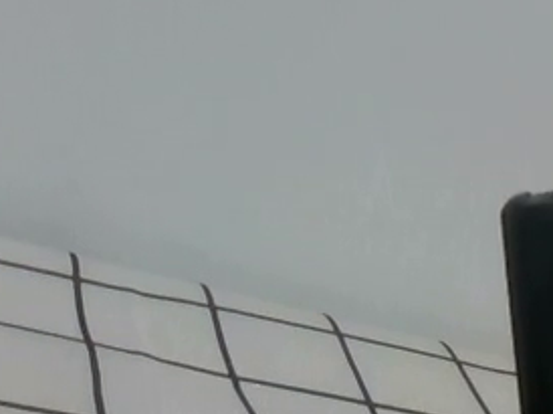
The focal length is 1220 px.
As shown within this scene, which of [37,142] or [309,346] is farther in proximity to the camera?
[309,346]

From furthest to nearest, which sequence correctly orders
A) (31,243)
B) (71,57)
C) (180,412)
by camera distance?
(31,243)
(71,57)
(180,412)

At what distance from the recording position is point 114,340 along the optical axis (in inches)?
15.39

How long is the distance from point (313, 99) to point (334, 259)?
6.4 centimetres

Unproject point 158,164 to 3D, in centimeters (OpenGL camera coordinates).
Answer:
(-4.1, 1.5, -42.2)

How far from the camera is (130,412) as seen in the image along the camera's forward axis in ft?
1.156

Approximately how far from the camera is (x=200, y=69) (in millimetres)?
409

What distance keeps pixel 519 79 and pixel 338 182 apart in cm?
7.1

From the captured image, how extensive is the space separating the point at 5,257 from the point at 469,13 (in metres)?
0.178

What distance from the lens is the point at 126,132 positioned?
41.4cm

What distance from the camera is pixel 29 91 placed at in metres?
0.402

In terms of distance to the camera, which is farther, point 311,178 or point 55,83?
point 311,178

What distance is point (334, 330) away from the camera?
45.6 centimetres

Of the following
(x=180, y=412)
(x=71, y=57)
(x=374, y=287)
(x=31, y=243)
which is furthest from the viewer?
(x=374, y=287)

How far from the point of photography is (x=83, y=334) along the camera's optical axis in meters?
0.388

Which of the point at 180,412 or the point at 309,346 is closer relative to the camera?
the point at 180,412

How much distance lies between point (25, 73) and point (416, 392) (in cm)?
17.5

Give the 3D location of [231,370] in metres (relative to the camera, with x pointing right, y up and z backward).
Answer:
(-0.015, -0.054, -0.402)

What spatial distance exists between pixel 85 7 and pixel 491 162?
15.5 cm

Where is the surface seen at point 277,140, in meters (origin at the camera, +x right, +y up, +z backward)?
(0.000, 0.023, -0.426)

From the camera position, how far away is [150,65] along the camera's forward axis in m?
0.406

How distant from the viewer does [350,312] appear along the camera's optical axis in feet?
1.526

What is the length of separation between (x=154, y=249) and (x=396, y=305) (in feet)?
0.317
